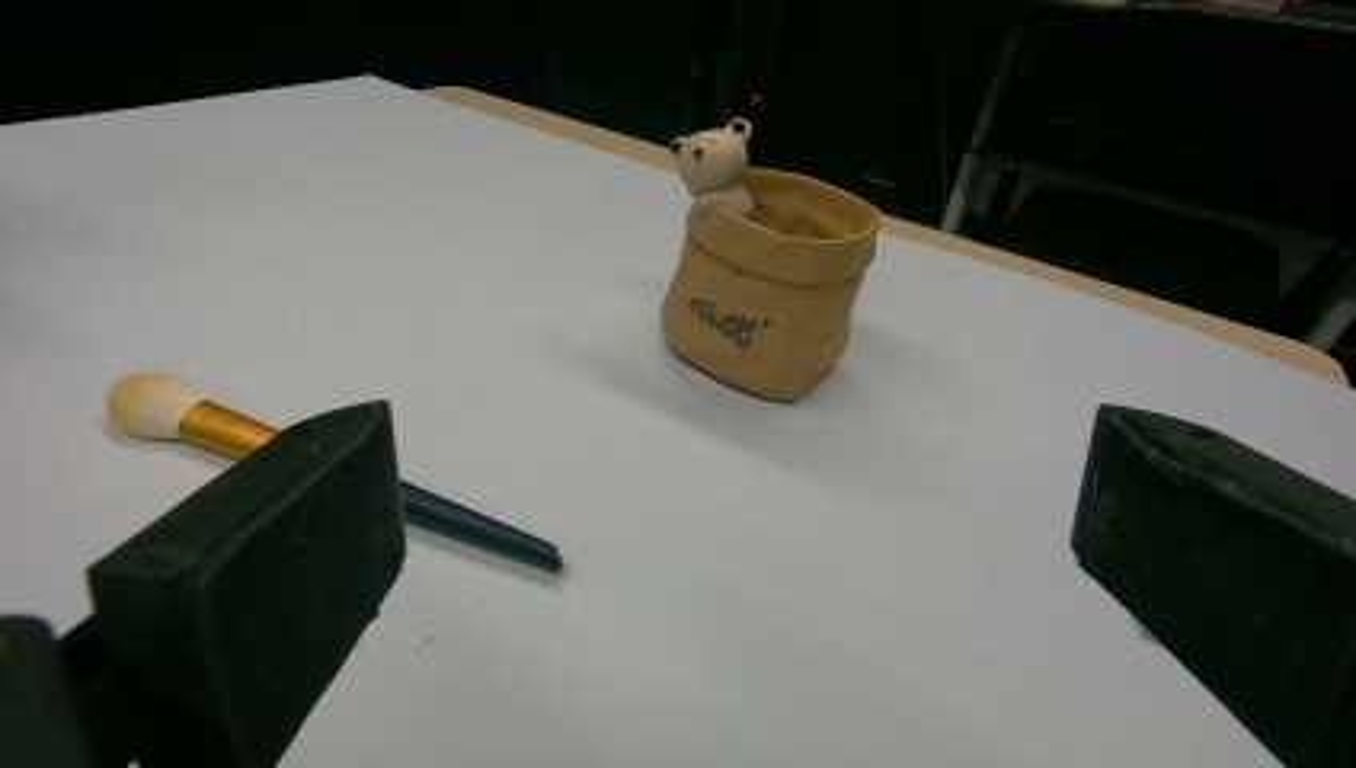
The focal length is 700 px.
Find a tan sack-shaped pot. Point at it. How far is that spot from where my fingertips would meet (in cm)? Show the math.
Where the fingertips would meet: at (731, 423), depth ≈ 11.2 cm
Tan sack-shaped pot: at (756, 318), depth ≈ 27.9 cm
Forward = object depth - fingertip depth = 27.9 - 11.2 = 16.7 cm
Right of the fingertips ≈ 2.3 cm
Down from the fingertips ≈ -3.2 cm
Distance = √(forward² + right² + down²) = √(16.7² + 2.3² + (-3.2)²) = 17.2 cm
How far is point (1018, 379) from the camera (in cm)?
33.5
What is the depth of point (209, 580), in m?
0.053
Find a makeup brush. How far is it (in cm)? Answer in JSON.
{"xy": [158, 408], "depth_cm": 24.4}
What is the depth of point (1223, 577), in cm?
6.8
